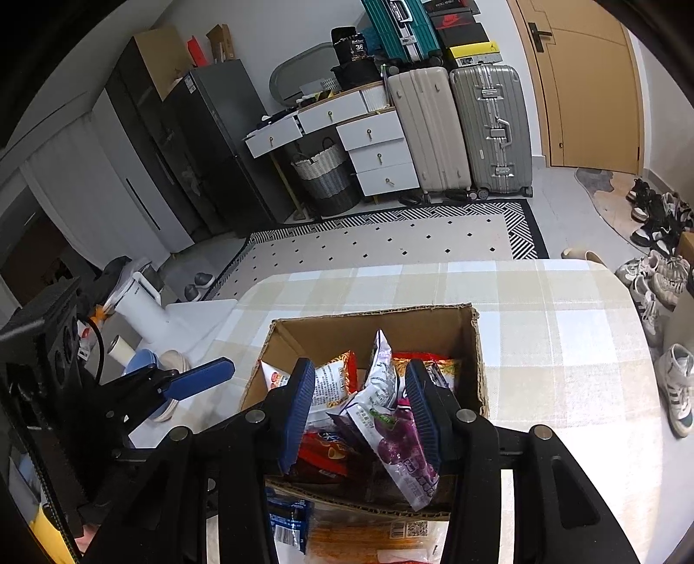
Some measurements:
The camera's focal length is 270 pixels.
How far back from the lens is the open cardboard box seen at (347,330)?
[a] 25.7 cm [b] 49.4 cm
a

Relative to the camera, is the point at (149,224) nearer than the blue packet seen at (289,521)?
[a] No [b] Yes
a

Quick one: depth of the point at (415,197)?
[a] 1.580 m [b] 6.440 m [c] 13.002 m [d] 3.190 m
a

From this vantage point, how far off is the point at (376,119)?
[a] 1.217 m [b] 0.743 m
a

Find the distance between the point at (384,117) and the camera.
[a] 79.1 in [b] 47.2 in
b

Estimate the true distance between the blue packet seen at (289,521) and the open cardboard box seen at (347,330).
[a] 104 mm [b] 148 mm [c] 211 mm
c

